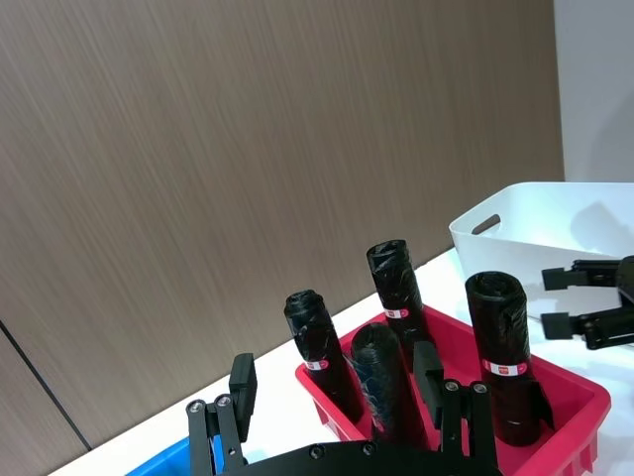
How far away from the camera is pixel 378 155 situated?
0.64m

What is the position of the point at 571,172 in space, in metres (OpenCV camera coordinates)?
(0.551, -0.131, 0.845)

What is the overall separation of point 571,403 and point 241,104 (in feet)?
1.61

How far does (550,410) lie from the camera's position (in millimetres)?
334

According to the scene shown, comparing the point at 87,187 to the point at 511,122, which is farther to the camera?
the point at 511,122

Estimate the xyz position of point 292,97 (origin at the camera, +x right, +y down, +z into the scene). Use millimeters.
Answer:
(-37, -190, 553)

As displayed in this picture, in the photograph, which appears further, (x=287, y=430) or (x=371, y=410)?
(x=287, y=430)

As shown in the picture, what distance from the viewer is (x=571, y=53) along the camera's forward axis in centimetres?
75.0

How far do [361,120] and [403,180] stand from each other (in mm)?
131

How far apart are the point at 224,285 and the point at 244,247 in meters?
0.06

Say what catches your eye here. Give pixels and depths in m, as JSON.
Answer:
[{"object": "white box", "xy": [516, 223], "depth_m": 0.640}]

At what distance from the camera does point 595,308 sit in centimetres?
42.2

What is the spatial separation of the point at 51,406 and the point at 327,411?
36.7 centimetres

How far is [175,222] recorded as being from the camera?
1.686 feet

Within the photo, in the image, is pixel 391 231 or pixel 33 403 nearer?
pixel 33 403

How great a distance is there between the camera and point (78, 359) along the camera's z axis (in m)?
0.49

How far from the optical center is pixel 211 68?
498 mm

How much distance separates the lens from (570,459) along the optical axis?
26.8cm
